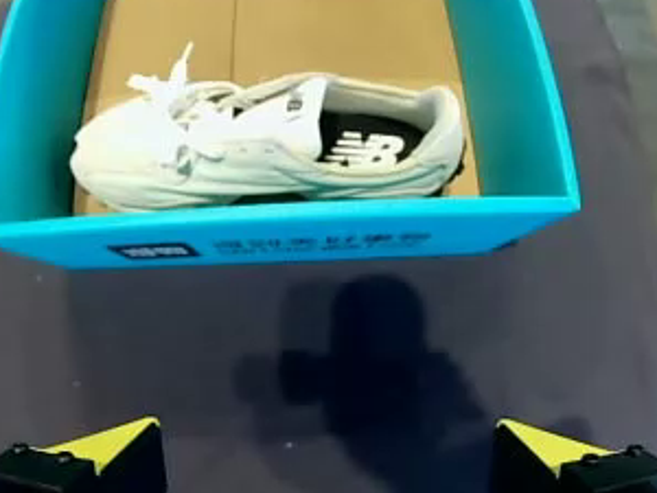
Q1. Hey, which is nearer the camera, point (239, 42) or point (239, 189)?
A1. Point (239, 189).

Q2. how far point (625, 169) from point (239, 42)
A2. 400 mm.

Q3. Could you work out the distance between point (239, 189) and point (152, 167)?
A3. 64 mm.

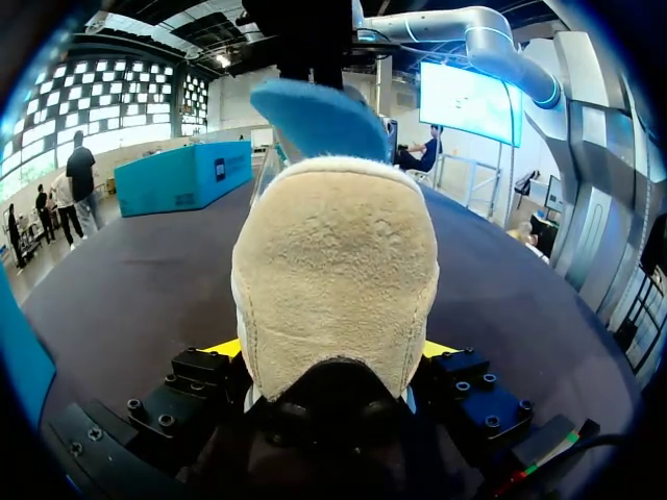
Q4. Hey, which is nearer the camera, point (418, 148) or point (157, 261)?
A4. Point (157, 261).

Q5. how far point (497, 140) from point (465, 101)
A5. 440 mm.

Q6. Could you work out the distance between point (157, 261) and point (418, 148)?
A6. 3568 mm.

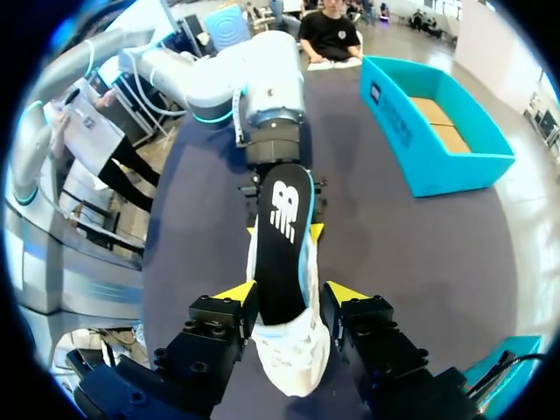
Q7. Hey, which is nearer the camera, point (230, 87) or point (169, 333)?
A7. Point (230, 87).

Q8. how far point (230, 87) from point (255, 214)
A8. 211 mm.

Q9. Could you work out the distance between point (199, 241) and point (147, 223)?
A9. 1578 mm.

